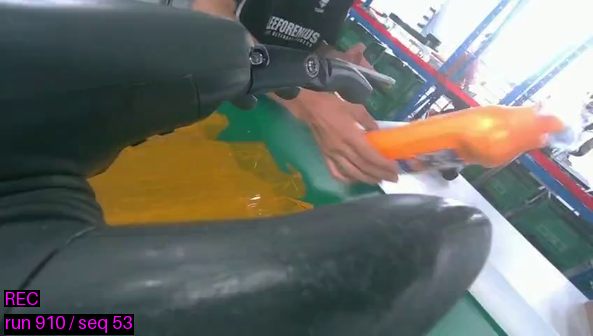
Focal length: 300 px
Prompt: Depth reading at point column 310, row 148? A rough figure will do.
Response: 58 cm or so.

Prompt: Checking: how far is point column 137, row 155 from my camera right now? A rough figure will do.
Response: Depth: 34 cm.

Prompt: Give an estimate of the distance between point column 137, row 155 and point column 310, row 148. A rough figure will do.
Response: Just about 31 cm.

